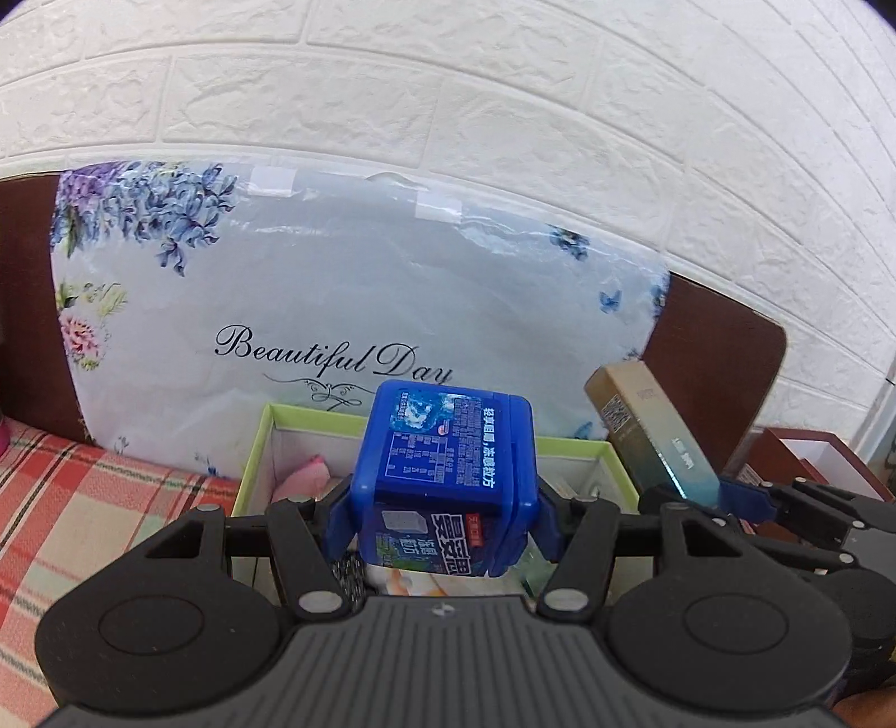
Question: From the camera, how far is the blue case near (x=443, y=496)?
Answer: The depth is 4.5 inches.

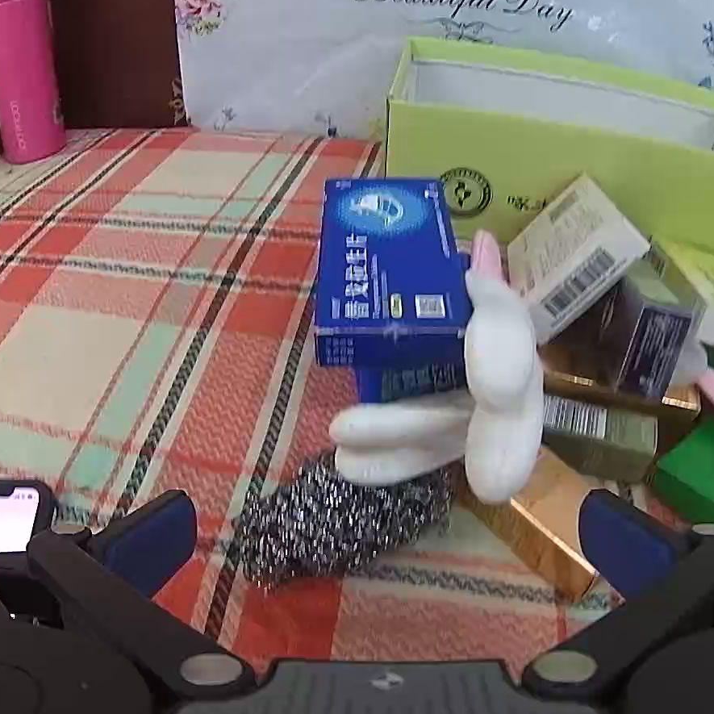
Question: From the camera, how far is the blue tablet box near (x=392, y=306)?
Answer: The depth is 8.5 inches.

